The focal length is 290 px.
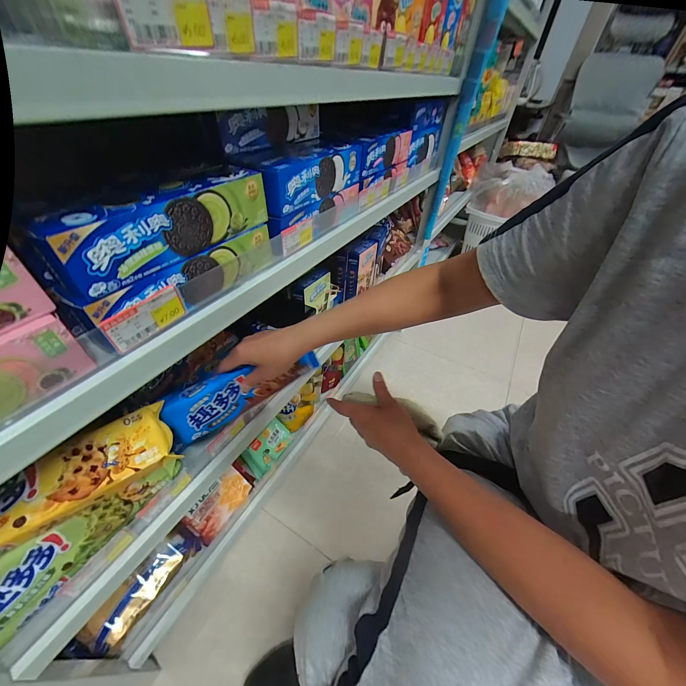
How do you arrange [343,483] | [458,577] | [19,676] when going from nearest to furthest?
1. [458,577]
2. [19,676]
3. [343,483]

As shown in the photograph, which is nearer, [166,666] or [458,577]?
[458,577]

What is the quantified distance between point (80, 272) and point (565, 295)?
0.394 metres

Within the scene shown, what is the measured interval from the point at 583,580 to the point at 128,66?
454mm

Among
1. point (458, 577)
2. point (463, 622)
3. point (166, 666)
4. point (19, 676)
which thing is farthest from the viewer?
point (166, 666)

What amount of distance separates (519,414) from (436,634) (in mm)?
258

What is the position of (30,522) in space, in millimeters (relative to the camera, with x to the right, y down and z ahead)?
(-281, 162, 262)

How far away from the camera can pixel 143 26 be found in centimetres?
19.3

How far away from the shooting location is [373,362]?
1.093 m

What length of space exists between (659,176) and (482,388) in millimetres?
1016

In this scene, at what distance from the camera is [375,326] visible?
1.255 ft

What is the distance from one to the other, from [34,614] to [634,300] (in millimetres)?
620

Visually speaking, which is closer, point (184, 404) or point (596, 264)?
point (596, 264)

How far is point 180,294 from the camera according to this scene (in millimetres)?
291

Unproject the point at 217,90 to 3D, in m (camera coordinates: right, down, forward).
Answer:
(-0.097, -0.194, 0.224)

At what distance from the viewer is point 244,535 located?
0.715 m

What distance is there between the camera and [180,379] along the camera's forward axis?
1.525 feet

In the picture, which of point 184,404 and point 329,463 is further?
point 329,463

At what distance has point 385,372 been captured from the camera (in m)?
1.105

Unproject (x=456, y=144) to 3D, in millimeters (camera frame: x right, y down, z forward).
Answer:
(310, -542, 796)

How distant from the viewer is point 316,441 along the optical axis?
34.82 inches

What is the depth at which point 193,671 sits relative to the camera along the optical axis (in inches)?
22.07

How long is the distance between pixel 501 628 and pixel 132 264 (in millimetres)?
400
